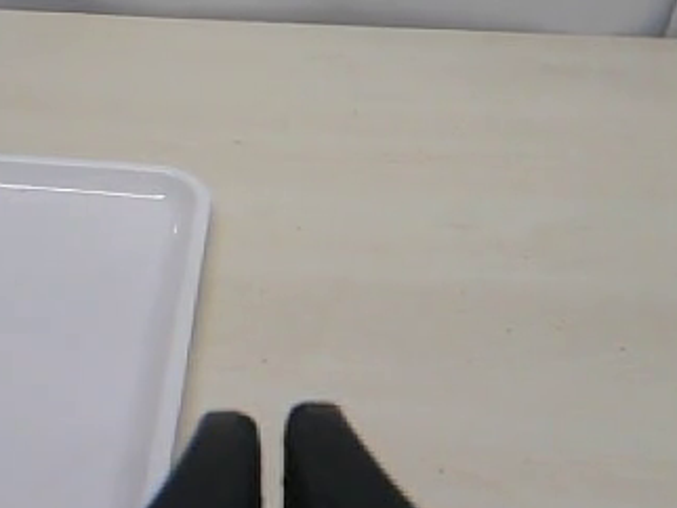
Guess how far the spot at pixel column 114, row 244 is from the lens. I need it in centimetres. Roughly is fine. 49 cm.
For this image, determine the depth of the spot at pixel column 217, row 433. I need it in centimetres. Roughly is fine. 11 cm.
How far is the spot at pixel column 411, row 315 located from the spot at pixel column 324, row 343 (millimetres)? 46 mm.
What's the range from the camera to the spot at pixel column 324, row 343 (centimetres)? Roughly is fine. 45 cm.
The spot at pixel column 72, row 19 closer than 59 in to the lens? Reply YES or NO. YES.
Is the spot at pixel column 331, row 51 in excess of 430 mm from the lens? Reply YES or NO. YES.
